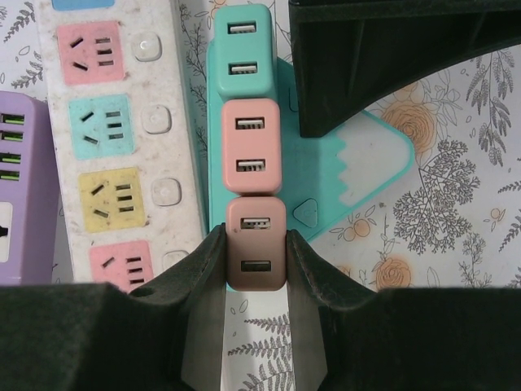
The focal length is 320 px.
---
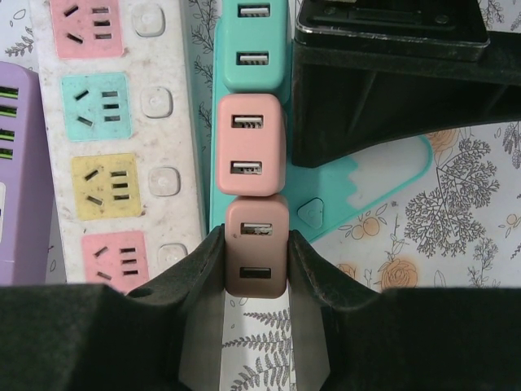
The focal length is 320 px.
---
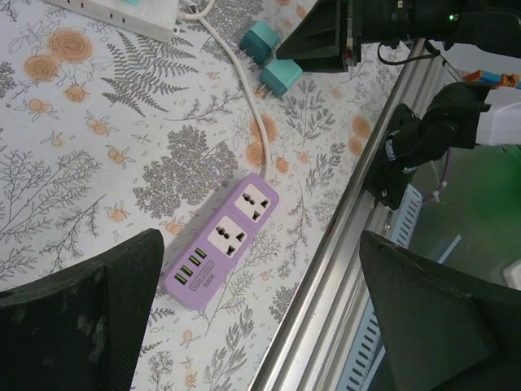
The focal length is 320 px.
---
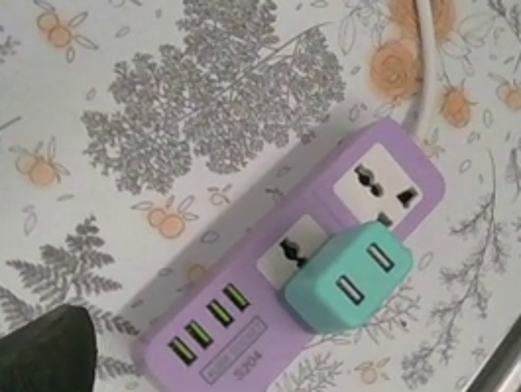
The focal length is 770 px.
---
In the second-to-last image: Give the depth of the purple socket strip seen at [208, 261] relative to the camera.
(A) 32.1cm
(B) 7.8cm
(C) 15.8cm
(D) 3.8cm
A
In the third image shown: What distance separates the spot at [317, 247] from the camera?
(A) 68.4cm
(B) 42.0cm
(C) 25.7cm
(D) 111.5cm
B
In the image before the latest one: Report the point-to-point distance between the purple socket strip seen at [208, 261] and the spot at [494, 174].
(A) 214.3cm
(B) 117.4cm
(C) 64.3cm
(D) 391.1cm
C
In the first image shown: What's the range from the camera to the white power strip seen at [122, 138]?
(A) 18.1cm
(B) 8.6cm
A
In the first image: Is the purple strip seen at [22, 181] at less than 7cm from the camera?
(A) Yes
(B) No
B
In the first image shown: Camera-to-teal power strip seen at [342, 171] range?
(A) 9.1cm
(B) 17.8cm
B
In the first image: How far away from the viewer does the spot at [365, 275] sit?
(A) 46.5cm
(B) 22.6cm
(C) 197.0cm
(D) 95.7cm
B
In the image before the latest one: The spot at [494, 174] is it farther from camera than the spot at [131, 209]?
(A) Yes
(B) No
A
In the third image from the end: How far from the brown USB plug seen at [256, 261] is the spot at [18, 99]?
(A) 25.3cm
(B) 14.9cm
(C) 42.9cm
B
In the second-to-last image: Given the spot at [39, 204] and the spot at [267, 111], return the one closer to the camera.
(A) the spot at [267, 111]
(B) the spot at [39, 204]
B
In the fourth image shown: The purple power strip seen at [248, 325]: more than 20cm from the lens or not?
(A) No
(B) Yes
B
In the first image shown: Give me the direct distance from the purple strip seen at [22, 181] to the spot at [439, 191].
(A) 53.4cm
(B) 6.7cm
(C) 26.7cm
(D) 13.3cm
C
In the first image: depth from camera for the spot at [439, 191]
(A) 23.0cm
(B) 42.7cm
A
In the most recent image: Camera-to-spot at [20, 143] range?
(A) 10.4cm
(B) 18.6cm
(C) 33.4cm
C
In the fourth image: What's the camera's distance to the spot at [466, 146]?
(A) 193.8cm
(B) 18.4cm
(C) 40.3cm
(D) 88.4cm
C
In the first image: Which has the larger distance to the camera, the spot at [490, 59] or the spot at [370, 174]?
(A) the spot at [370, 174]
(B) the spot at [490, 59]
B
